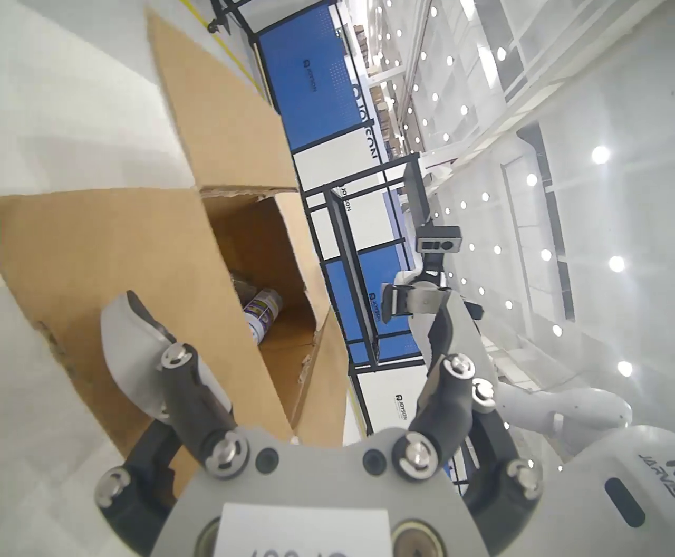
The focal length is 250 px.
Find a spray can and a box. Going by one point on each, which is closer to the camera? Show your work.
Spray can: pixel (261, 312), depth ≈ 42.1 cm
Box: pixel (172, 261), depth ≈ 15.8 cm
Comparison: 15.8 < 42.1
Closer: box
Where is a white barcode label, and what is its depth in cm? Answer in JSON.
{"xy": [251, 530], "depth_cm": 4.4}
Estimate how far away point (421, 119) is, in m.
4.878
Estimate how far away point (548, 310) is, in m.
4.652
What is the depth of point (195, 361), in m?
0.077
